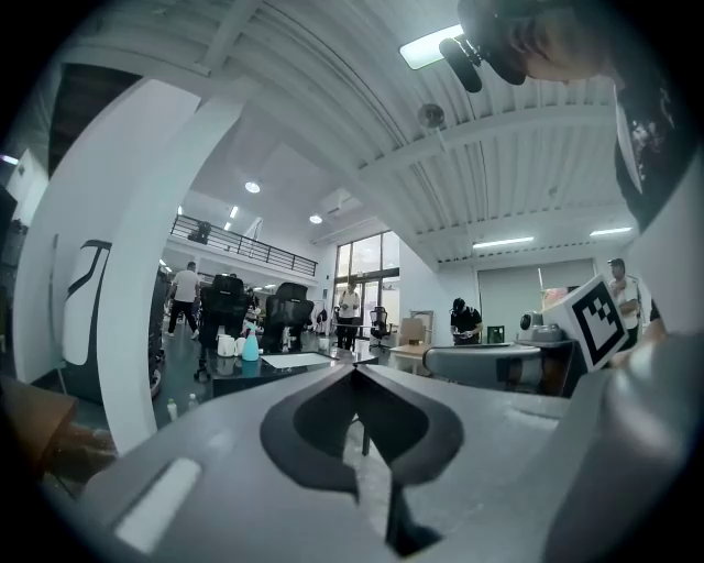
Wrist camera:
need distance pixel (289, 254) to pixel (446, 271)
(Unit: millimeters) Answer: 6299 millimeters
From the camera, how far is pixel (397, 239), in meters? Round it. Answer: 5.93 meters
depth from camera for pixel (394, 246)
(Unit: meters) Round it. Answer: 5.96 meters
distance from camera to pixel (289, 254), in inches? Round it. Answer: 284 inches
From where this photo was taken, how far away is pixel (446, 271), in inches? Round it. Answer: 178 inches
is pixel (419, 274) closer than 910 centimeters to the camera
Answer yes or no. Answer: yes
